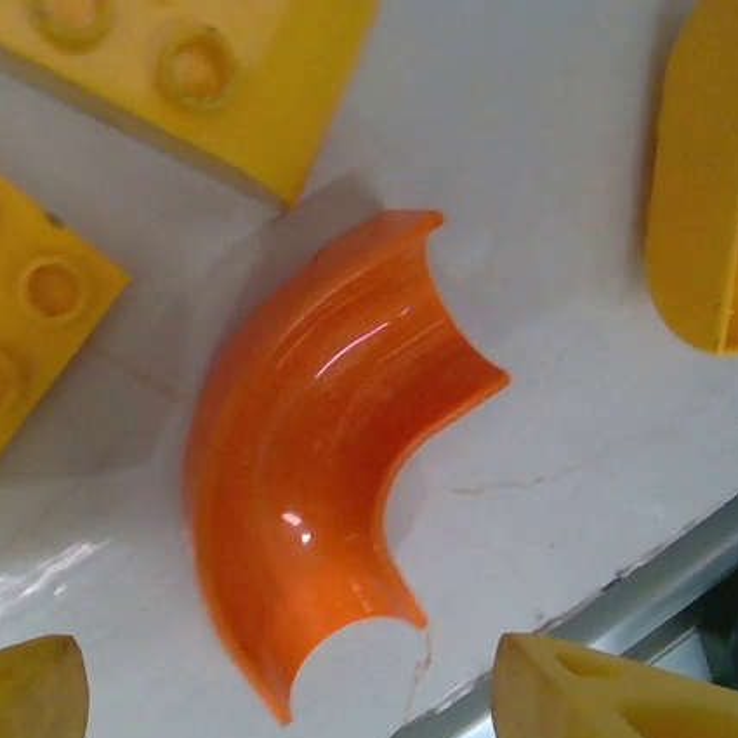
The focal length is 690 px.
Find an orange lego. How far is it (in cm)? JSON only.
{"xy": [351, 365], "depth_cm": 11.2}
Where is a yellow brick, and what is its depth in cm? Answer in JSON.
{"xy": [231, 85], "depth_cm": 8.5}
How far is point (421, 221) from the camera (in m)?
0.107
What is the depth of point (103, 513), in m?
0.118
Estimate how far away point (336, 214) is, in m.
0.115
